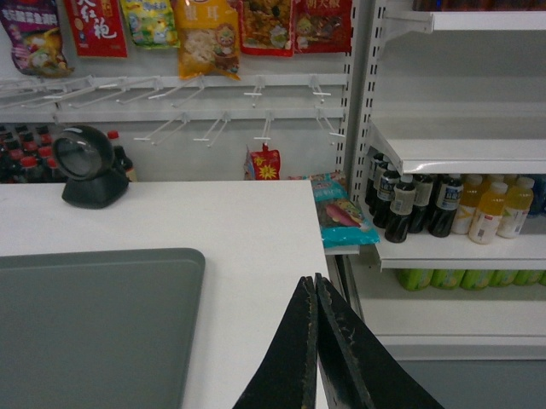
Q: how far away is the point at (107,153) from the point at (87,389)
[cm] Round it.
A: around 39 cm
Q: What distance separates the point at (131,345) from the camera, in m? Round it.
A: around 0.36 m
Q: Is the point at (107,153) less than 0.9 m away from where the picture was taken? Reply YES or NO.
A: YES
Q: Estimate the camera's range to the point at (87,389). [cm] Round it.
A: around 32 cm
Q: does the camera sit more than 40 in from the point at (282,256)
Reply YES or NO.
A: NO
